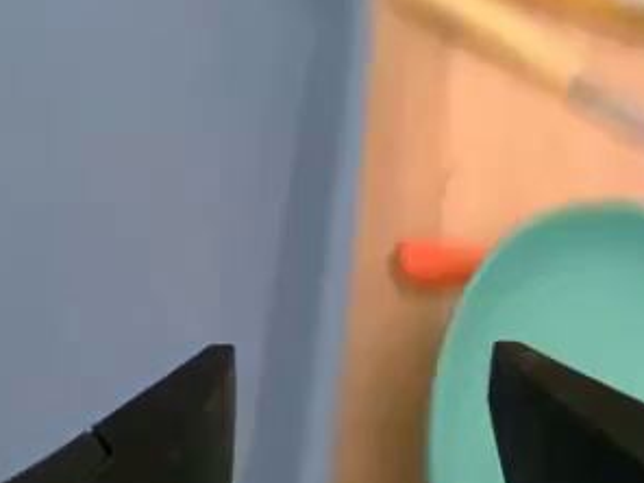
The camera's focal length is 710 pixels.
From the lens, the plate at pixel (638, 355) is about 30.0 centimetres away.
Looking at pixel (640, 462) and pixel (88, 347), the camera sits closer to pixel (640, 462).
From where the picture was taken, pixel (494, 394) is about 10.4 centimetres away.
